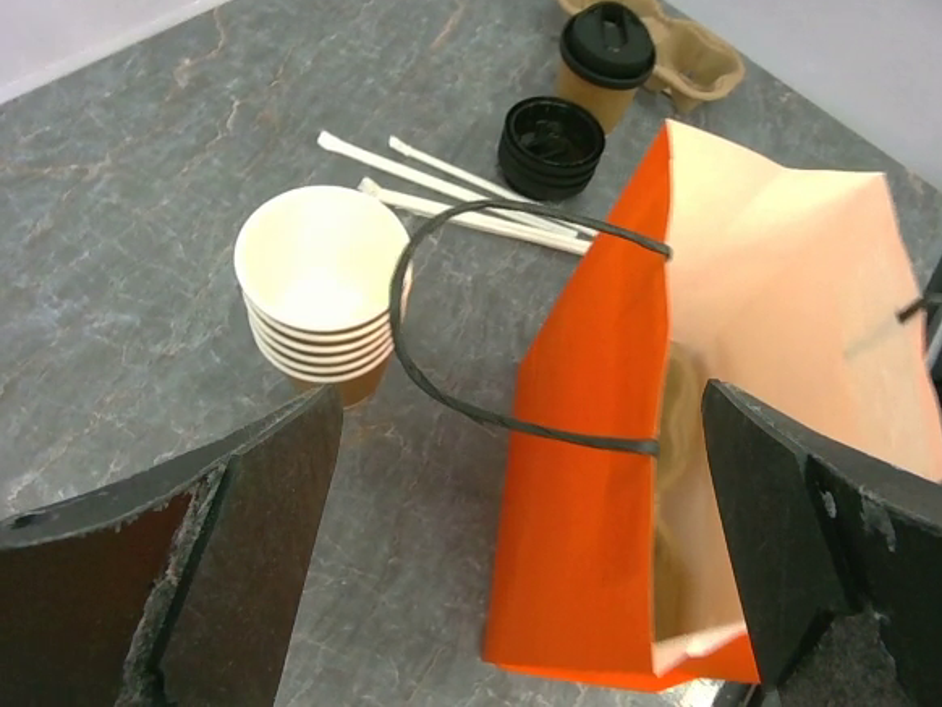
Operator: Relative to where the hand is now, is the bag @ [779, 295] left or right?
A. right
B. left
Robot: A
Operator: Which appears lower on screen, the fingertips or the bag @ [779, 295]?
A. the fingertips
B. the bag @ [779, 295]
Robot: A
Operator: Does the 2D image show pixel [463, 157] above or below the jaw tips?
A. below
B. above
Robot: B
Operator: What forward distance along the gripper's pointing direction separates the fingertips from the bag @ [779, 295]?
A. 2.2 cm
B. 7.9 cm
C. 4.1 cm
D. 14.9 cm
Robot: D
